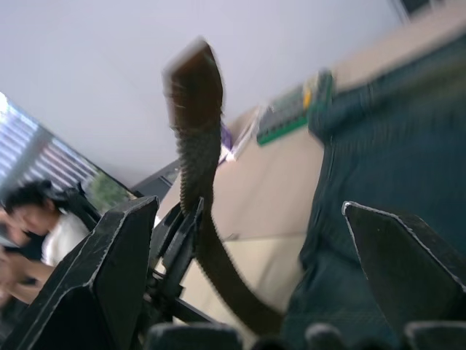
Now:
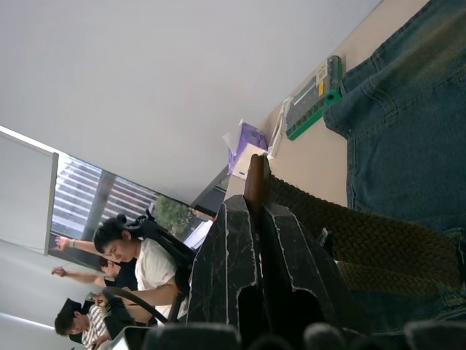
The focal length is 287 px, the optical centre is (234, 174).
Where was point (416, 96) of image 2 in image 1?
[410, 123]
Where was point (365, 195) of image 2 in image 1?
[336, 212]
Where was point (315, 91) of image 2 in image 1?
[299, 101]
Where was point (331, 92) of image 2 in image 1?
[317, 106]
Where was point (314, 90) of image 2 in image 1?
[299, 99]
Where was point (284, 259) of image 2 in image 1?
on the gripper
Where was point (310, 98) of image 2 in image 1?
[292, 107]
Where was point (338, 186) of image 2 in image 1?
[304, 198]
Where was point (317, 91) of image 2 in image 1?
[301, 101]
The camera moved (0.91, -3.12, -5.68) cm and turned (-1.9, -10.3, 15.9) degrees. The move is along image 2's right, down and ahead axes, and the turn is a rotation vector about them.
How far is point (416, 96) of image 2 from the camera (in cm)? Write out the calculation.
Same point in image 1: (410, 123)
Lens distortion: small
Corrected for the turn = (410, 123) rotated by (1.9, 10.3, -15.9) degrees = (466, 44)
Parallax in y = 44 - 96 = -52 px
Pixels from centre = 44 - 174 = -130 px
Depth = (focal length * move down - pixels from centre * move ahead) / parallax = (287 * (-3.12) - (-130) * (-5.68)) / (-52) = (-895.44 - 738.4) / (-52) = -1633.84 / (-52) = 31.4 cm
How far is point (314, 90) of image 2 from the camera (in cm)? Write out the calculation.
Same point in image 1: (299, 99)
Lens distortion: small
Corrected for the turn = (299, 99) rotated by (1.9, 10.3, -15.9) degrees = (330, 61)
Parallax in y = 61 - 90 = -29 px
Pixels from centre = 61 - 174 = -113 px
Depth = (focal length * move down - pixels from centre * move ahead) / parallax = (287 * (-3.12) - (-113) * (-5.68)) / (-29) = (-895.44 - 641.84) / (-29) = -1537.28 / (-29) = 53.0 cm
